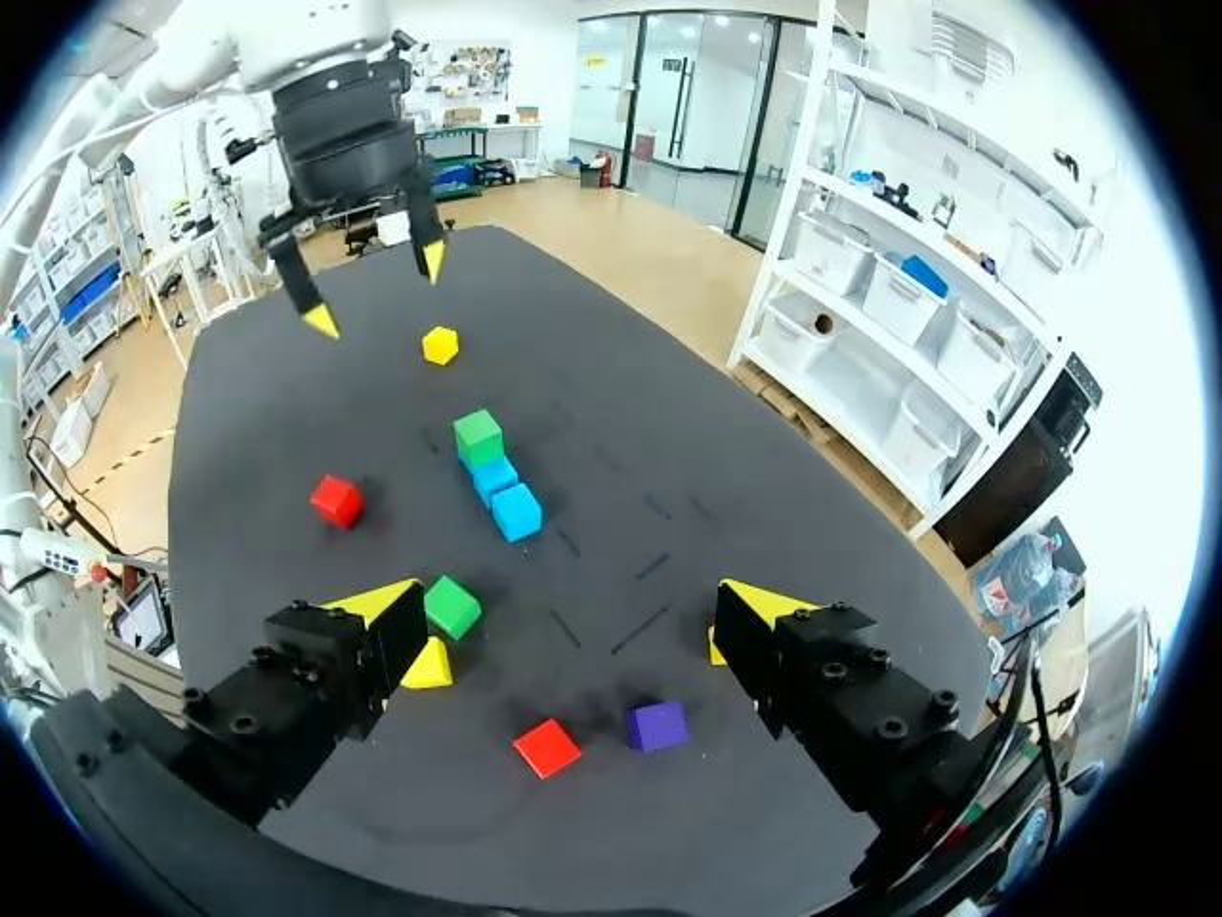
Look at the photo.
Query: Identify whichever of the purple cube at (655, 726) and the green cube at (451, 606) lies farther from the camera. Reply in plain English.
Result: The green cube is further.
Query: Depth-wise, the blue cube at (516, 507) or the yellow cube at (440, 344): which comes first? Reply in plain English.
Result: The blue cube is in front.
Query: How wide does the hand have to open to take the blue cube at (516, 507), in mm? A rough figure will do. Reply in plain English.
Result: Around 35 millimetres across.
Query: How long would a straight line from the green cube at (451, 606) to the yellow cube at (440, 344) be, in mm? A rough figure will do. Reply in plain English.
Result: Just about 303 millimetres.
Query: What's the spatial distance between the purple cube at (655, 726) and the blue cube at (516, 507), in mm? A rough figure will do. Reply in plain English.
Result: That's roughly 188 millimetres.
